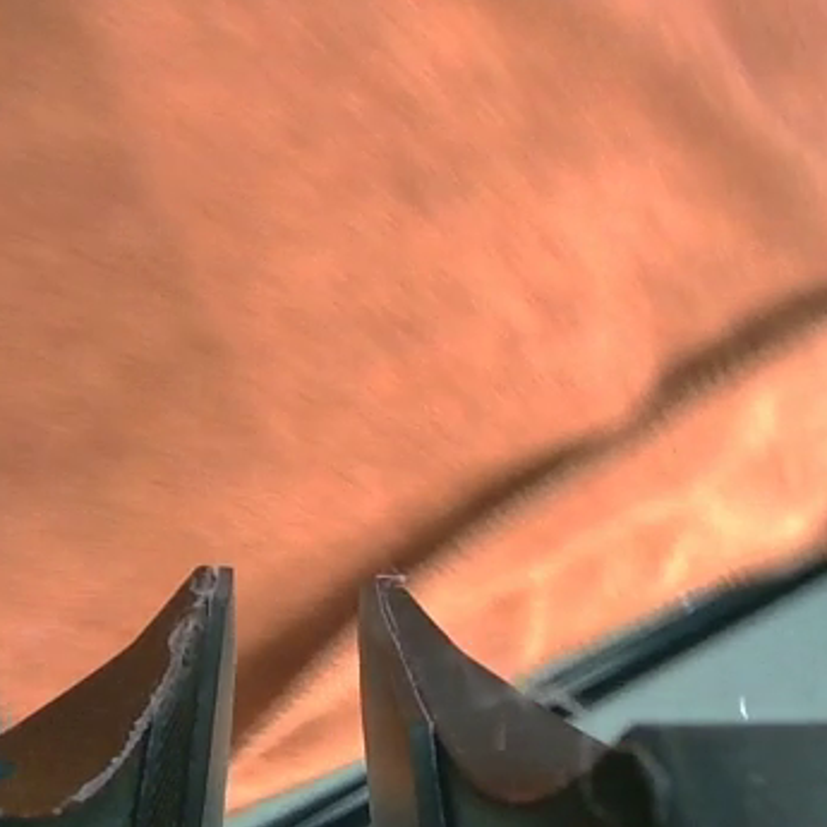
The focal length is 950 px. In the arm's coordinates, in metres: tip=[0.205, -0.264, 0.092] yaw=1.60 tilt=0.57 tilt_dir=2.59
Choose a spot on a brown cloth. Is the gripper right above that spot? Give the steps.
Brown cloth: at (475, 245)
Going straight down, the gripper lands at: (180, 421)
Offset right in the picture ≈ 0.073 m
Offset up in the picture ≈ 0.038 m
Picture right, in the arm's axes = (cos(yaw), sin(yaw)) = (cos(1.60), sin(1.60)) = (-0.029, 1.000)
Picture up, in the arm's axes = (-sin(yaw), cos(yaw)) = (-1.000, -0.029)
Move = offset right * picture right + offset up * picture up = 0.073 * (-0.029, 1.000) + 0.038 * (-1.000, -0.029) = (-0.040, 0.072) m
Goal = tip + move = (0.205, -0.264) + (-0.040, 0.072) = (0.165, -0.192) m
Distance to move = sqrt((-0.040)^2 + 0.072^2) = 0.082 m
Lined up (within 0.02 m)? 0.082 >= 0.02, so no
